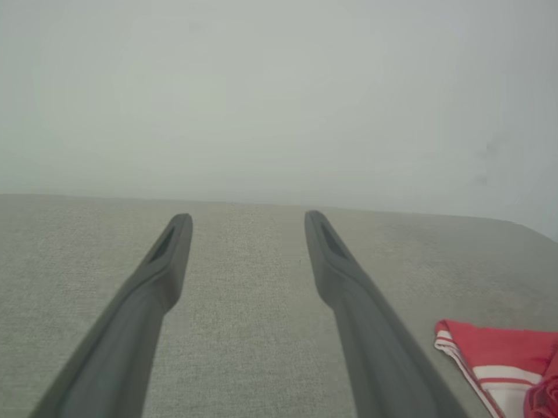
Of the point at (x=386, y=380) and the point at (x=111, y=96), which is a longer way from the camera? The point at (x=111, y=96)
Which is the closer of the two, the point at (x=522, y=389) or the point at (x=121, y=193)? The point at (x=522, y=389)
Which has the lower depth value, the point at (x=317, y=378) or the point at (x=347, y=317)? The point at (x=347, y=317)
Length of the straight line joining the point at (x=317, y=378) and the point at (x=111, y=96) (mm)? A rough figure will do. 560mm
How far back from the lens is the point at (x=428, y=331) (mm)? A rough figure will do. 282mm
